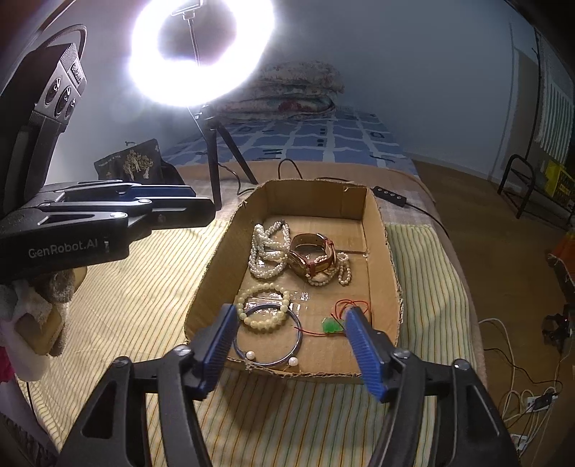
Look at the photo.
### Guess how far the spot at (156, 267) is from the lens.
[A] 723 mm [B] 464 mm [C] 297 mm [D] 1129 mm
C

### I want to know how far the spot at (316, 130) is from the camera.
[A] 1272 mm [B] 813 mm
B

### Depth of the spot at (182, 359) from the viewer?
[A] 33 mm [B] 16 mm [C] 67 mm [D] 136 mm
C

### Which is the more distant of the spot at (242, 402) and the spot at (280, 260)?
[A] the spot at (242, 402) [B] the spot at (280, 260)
B

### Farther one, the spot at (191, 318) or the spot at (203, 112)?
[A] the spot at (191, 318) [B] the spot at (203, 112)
B

